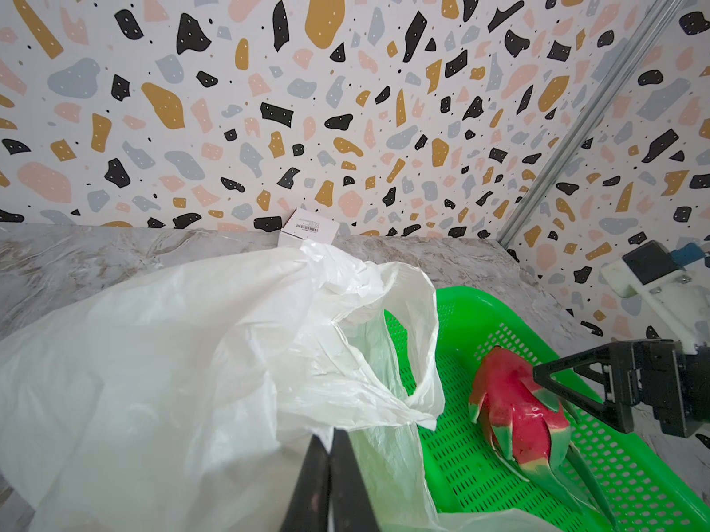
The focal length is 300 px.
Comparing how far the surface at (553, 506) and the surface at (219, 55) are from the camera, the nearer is the surface at (553, 506).
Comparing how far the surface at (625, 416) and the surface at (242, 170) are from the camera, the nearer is the surface at (625, 416).
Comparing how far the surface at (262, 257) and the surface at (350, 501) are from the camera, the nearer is the surface at (350, 501).
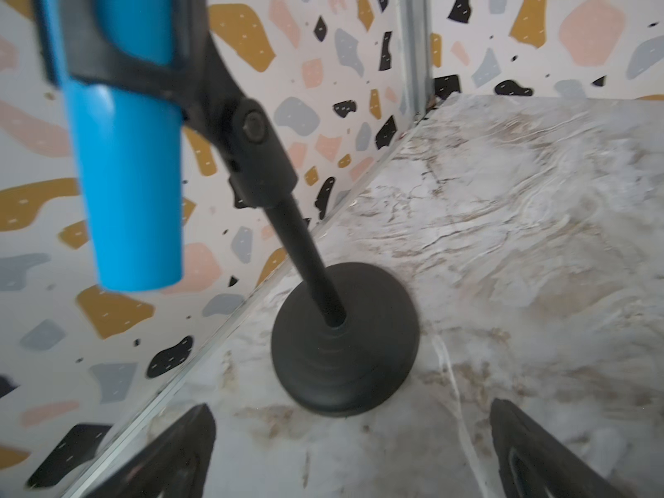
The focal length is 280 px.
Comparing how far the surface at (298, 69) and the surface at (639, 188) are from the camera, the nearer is the surface at (639, 188).
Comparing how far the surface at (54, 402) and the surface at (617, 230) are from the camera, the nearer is the surface at (617, 230).
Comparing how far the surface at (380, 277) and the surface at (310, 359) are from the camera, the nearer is the surface at (310, 359).
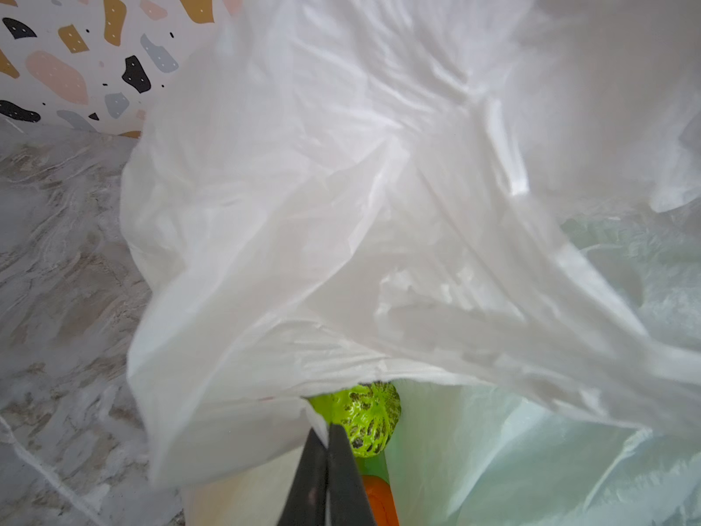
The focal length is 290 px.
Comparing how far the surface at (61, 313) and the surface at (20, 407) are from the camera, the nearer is the surface at (20, 407).
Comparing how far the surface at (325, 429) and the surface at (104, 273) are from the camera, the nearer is the surface at (325, 429).
